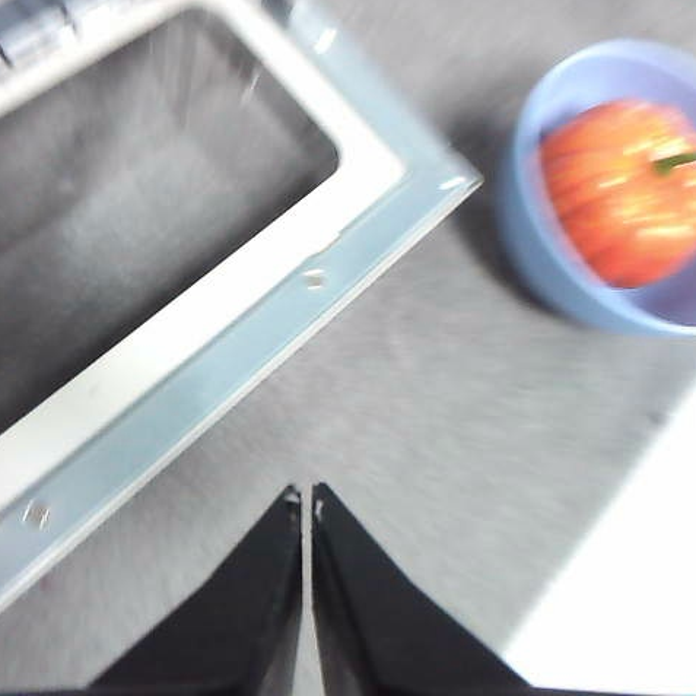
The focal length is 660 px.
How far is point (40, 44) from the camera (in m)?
0.254
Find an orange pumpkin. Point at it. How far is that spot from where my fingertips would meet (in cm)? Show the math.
Where the fingertips would meet: pixel (312, 505), depth ≈ 12.3 cm
Orange pumpkin: pixel (635, 181), depth ≈ 27.7 cm
Ahead = object depth - fingertip depth = 27.7 - 12.3 = 15.4 cm
Right of the fingertips ≈ 13.5 cm
Down from the fingertips ≈ -9.8 cm
Straight-line distance = sqrt(ahead^2 + right^2 + down^2) = sqrt(15.4^2 + 13.5^2 + (-9.8)^2) = 22.7 cm
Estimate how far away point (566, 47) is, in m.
0.371
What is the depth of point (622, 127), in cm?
28.5
